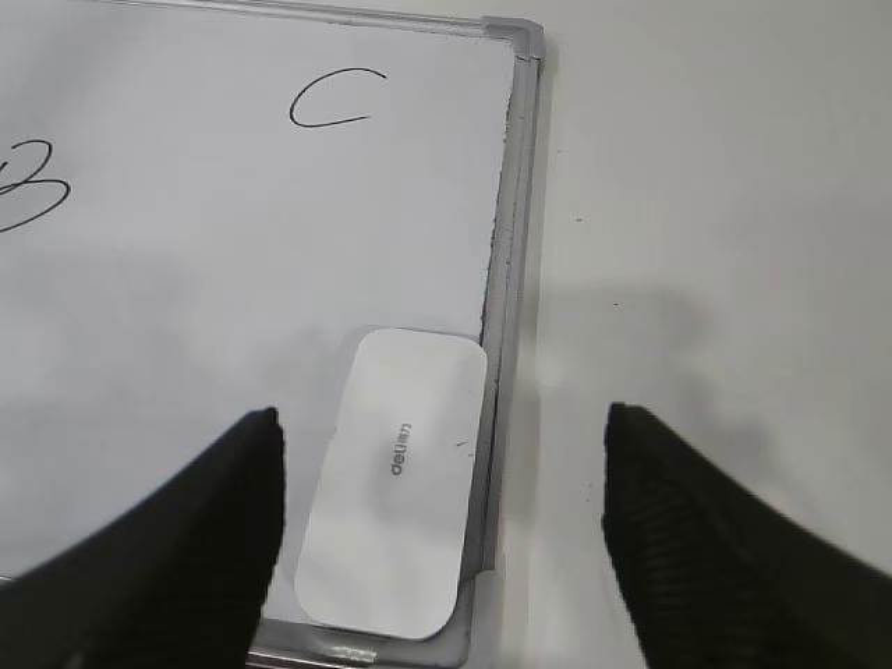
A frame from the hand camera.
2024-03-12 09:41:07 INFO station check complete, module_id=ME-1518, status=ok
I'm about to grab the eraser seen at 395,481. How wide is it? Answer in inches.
2.4 inches
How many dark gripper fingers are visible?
There are two dark gripper fingers visible.
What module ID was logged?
The logged module ID is ME-1518.
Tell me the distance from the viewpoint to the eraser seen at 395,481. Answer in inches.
11.1 inches
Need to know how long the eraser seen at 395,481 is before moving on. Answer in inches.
5.2 inches
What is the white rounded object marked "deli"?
It looks like a whiteboard eraser.
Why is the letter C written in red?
The letter C is not red; it is written in black.
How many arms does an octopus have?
An octopus has eight arms.
